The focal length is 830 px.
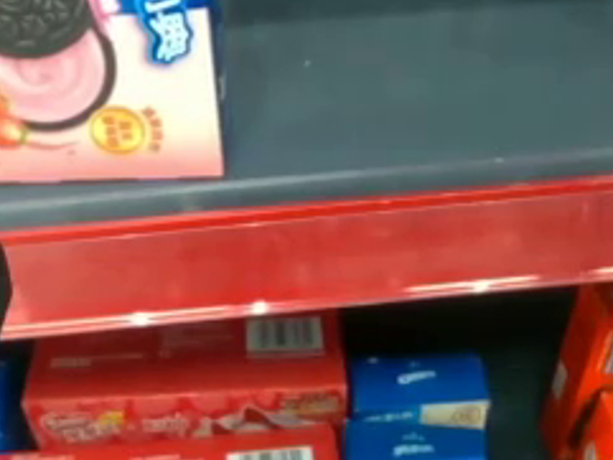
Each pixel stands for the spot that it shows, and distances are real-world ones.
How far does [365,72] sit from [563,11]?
10.9cm

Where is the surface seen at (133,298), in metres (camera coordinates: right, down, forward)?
(-0.070, 0.028, 0.327)

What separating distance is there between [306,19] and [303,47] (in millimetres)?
25

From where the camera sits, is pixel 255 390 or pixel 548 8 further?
pixel 255 390

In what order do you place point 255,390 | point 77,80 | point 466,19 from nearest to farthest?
point 77,80
point 466,19
point 255,390

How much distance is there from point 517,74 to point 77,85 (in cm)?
19.0

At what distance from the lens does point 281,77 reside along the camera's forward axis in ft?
1.229

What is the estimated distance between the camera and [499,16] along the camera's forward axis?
0.411 meters

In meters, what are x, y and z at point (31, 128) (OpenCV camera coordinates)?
(-0.105, -0.038, 0.316)

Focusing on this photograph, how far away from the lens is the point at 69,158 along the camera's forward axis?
0.324 meters

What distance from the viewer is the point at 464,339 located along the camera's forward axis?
76.1 cm

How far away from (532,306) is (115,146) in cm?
56.4

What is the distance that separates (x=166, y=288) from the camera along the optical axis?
326 millimetres

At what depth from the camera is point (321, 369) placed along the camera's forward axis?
60.0cm

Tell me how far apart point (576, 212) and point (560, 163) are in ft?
0.066

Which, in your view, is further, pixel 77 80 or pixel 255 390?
pixel 255 390

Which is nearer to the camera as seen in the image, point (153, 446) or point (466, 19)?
point (466, 19)

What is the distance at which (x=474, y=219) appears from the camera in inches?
12.69

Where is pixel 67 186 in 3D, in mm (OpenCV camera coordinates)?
(-95, -17, 328)

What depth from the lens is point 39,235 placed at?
1.038ft

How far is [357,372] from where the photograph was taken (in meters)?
0.619

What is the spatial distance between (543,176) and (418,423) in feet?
1.028

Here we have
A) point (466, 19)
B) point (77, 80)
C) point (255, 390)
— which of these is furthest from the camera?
point (255, 390)
